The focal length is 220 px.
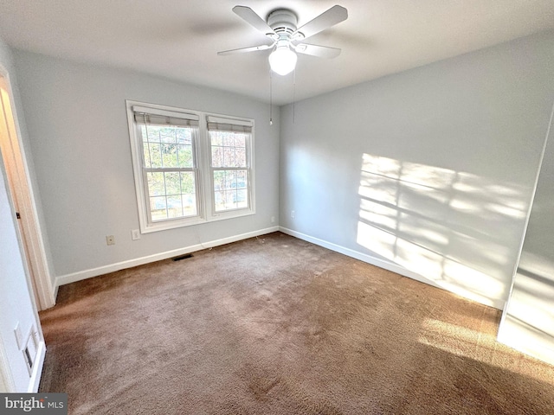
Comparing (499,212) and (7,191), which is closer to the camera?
(7,191)

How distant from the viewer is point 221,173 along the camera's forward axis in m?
3.62

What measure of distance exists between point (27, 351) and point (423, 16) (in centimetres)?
341

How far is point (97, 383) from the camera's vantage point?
1398 mm

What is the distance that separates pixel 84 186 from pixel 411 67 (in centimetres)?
386

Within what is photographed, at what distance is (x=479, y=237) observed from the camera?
7.28 feet

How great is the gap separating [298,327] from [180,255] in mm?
2153

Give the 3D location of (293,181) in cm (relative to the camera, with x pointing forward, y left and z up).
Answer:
(411, -29, 48)

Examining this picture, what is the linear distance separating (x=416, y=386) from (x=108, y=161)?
352 centimetres

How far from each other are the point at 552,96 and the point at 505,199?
0.86 m

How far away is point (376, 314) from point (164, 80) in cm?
361

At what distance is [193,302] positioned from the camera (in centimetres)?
223

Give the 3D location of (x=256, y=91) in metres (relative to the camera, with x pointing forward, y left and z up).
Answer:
(3.30, 0.30, 1.72)

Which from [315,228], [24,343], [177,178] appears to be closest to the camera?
[24,343]

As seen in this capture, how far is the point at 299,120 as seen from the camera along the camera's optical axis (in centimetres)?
381

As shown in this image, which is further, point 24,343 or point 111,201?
point 111,201

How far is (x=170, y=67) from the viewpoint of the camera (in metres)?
2.51

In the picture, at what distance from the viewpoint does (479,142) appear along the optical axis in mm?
2127

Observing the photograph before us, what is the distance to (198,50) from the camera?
2113 millimetres

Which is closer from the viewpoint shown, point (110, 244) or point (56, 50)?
point (56, 50)

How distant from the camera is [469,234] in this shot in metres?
2.27

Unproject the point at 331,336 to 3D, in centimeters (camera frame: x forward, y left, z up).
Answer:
(180, -43, -104)

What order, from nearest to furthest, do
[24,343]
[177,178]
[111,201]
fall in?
[24,343]
[111,201]
[177,178]
